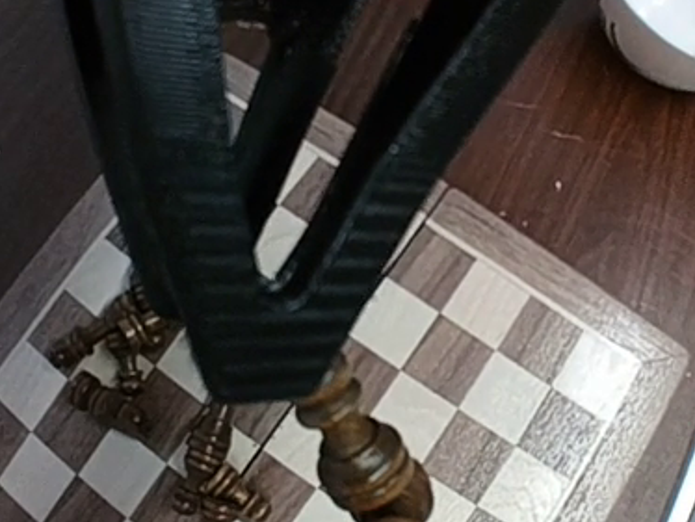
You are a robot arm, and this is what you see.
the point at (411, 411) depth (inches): 10
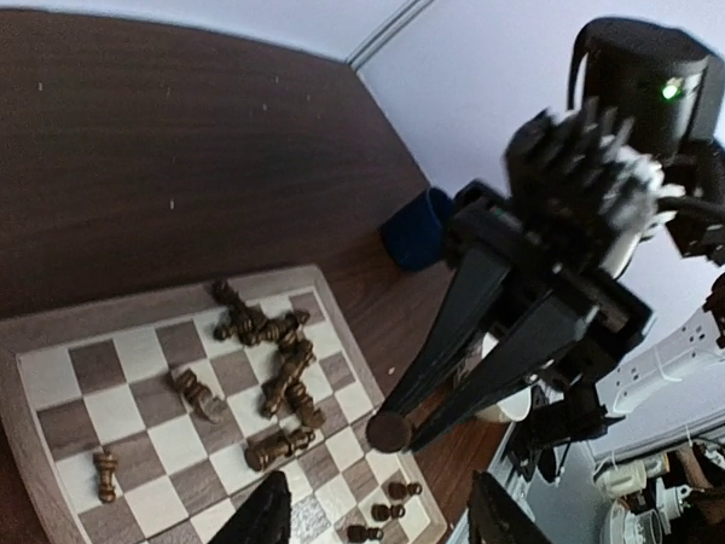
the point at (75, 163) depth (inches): 11
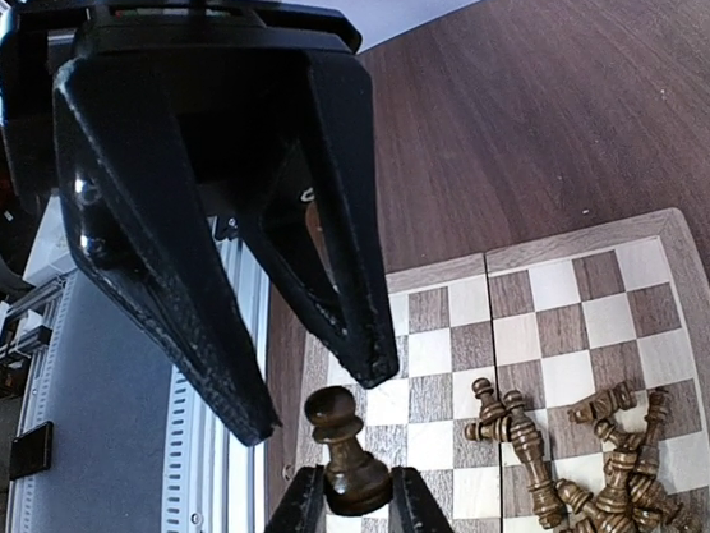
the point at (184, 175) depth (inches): 3
